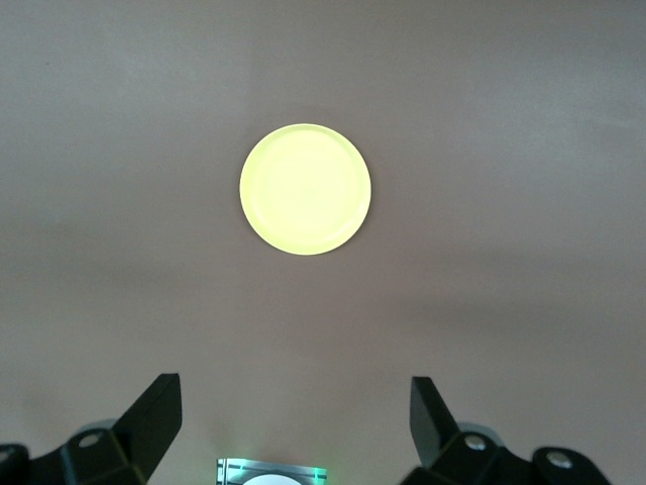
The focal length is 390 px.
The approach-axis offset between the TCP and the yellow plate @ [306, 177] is 16.3 in.
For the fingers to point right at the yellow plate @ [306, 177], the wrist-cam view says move up.
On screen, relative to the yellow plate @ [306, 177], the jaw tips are lower.
